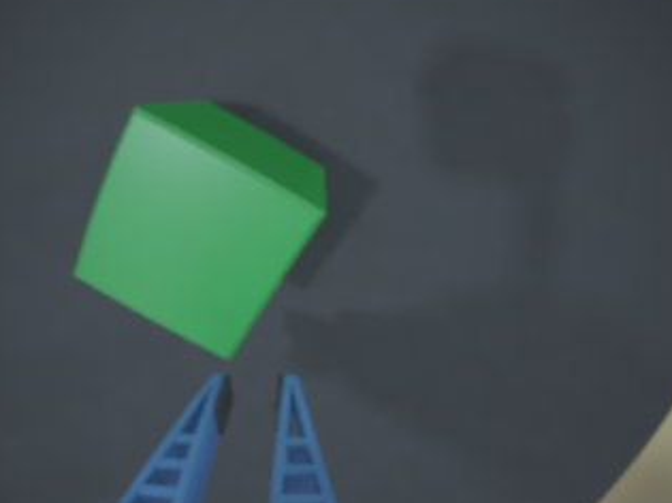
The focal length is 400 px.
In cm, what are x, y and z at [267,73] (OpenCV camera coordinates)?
(-2.4, -6.6, 13.4)

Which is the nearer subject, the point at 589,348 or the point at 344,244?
the point at 344,244

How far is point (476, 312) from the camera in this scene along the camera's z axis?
175 millimetres

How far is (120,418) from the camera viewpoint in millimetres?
195

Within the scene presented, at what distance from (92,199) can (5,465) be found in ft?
0.929

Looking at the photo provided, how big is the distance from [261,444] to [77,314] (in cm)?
12.5

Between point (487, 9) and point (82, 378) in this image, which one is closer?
point (487, 9)

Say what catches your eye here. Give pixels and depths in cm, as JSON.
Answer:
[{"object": "block", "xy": [199, 220], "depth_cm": 8.8}]

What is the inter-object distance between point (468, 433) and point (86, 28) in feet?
0.918

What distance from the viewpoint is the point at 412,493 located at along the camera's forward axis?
0.748 ft

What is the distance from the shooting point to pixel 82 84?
0.129 metres

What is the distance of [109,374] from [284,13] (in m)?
0.192

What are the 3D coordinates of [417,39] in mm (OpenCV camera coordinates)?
(30, -79, 131)

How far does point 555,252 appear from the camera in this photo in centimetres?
16.4

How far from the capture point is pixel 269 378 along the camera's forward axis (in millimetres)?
185

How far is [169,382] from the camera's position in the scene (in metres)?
0.185

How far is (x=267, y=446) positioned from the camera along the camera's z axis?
20.4 cm
